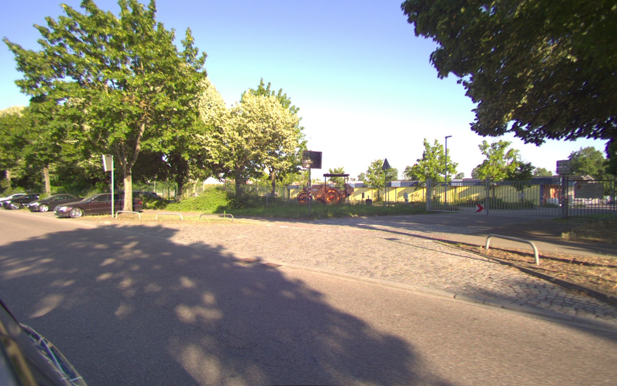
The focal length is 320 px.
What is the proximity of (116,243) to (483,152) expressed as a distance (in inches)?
1296

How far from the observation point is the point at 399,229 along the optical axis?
41.6 feet

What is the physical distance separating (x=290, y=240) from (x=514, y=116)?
8.56 metres

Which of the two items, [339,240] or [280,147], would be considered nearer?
[339,240]

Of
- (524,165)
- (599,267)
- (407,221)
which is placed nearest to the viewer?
(599,267)

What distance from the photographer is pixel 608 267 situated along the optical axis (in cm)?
581

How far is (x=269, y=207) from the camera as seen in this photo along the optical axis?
2340 centimetres

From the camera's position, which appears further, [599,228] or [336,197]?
[336,197]

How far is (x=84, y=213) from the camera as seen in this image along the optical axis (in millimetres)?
19883

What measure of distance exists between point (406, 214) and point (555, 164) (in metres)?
8.08

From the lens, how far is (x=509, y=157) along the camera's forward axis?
1243 inches

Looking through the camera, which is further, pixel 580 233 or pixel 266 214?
pixel 266 214

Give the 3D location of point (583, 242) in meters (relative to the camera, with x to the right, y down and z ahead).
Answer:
(8.04, 1.40, 9.20)

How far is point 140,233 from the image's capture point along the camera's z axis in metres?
13.1

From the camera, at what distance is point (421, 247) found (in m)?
8.54

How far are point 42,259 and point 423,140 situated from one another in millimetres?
41427

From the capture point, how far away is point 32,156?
2703 centimetres

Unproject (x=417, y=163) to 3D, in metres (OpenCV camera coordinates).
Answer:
(15.32, -3.65, 43.16)

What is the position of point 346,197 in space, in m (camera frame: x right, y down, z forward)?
(3.34, 0.39, 24.72)

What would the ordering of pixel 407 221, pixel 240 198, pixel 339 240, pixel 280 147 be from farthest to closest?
pixel 280 147
pixel 240 198
pixel 407 221
pixel 339 240

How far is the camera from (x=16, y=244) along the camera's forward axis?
31.9 feet

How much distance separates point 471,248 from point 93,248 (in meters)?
10.5

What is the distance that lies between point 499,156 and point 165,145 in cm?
3083
